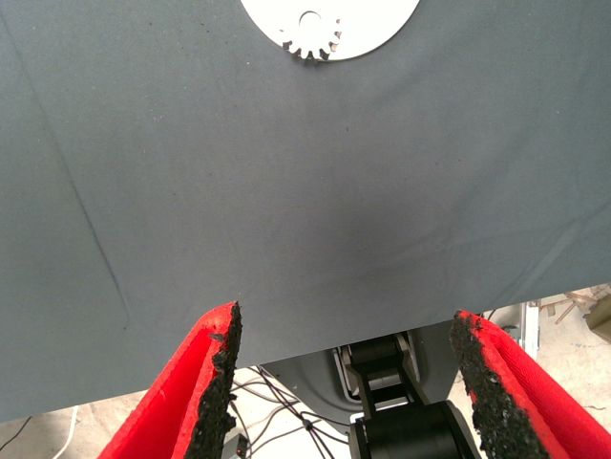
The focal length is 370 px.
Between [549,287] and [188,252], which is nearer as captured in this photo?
[188,252]

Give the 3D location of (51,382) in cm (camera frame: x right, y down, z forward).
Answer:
(-24.5, 13.8, 34.7)

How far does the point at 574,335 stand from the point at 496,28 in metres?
1.51

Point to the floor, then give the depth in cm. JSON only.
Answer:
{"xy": [277, 421], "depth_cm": 148.8}

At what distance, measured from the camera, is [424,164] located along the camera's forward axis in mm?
305

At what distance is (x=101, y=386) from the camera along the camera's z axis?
0.35 meters

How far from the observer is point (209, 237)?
12.34 inches

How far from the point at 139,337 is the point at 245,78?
0.794 ft

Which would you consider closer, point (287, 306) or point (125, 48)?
point (125, 48)

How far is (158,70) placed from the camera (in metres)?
0.27

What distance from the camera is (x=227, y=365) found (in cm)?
7.9

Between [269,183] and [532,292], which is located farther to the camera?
[532,292]

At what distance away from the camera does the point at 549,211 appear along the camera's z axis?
320mm

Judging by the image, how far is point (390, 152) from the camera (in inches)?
11.84

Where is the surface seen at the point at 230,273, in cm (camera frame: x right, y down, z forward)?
(-7.0, 3.3, 32.4)

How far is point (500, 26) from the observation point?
27.7 centimetres

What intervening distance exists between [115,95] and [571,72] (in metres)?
0.35

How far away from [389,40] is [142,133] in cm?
20.1
